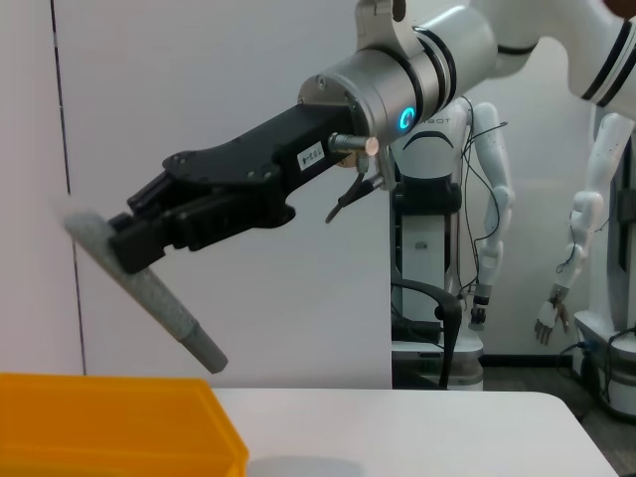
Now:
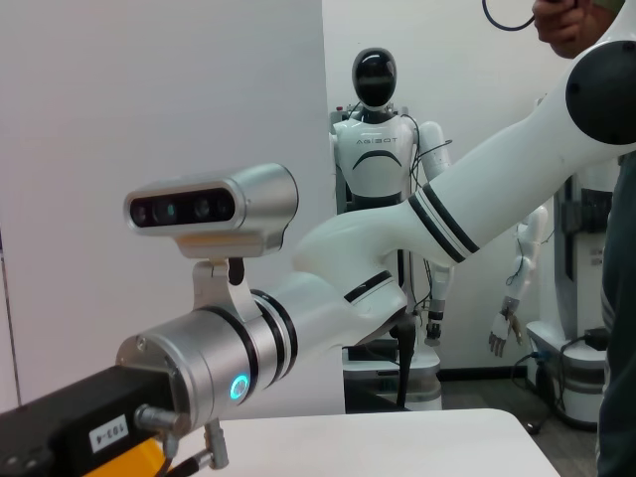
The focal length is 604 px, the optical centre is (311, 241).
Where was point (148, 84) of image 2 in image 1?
[214, 62]
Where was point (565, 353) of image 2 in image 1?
[614, 344]
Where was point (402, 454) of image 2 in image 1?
[448, 429]
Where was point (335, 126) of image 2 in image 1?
hidden
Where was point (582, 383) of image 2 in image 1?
[629, 375]
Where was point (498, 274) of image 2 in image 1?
[547, 262]
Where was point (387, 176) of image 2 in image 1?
[438, 157]
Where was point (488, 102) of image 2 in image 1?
[546, 85]
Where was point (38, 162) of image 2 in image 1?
[109, 134]
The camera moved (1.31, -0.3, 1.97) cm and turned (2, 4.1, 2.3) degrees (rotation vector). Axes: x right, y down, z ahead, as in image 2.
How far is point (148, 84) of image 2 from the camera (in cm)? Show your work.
Same point in image 1: (214, 62)
Lens distortion: small
Without the rotation = (214, 62) rotated by (-2, -4.1, -2.3) degrees = (163, 87)
Shift in x = 163 - 148 = 15 px
Pixels from centre = 163 - 311 = -148 px
Depth = (focal length * move right - pixels from centre * move ahead) / shift = (604 * 1.31 - (-148) * 1.97) / 15 = (791.24 - (-291.56)) / 15 = 1082.8 / 15 = 72.2 cm
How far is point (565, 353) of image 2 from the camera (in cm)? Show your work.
Same point in image 1: (614, 344)
Lens distortion: small
Without the rotation = (614, 344) rotated by (-2, -4.1, -2.3) degrees = (567, 351)
Shift in x = 567 - 565 = 2 px, too small to triangulate
Estimated depth ~ 242.5 cm
